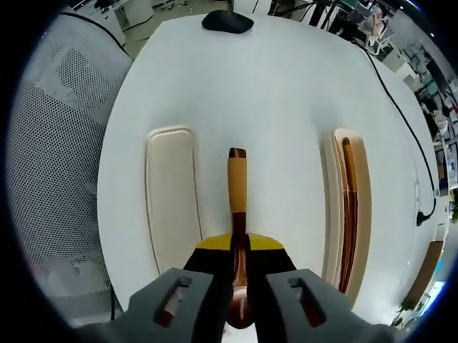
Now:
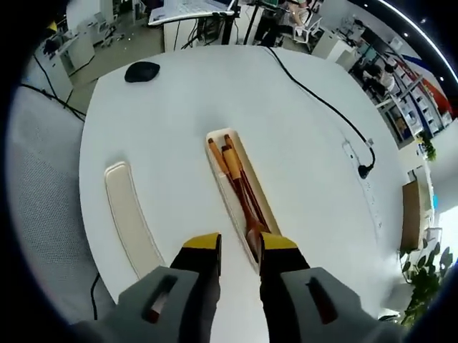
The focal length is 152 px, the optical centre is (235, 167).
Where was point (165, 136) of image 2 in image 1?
[265, 108]
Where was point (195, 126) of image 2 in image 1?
[307, 110]
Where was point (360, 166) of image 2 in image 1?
[419, 212]
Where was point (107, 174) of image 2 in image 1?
[155, 136]
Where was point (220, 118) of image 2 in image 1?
[335, 111]
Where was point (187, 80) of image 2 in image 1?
[289, 48]
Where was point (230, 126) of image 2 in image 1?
[345, 126]
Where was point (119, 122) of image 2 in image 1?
[189, 70]
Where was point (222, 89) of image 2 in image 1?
[332, 76]
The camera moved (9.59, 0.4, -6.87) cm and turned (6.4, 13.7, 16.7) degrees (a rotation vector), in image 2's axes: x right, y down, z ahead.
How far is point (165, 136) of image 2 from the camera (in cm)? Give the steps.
Same point in image 1: (265, 108)
Lens distortion: too large to triangulate
Estimated depth ≈ 23.3 cm
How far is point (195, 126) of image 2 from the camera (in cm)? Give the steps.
Same point in image 1: (307, 110)
Lens distortion: too large to triangulate
Estimated depth ≈ 24.9 cm
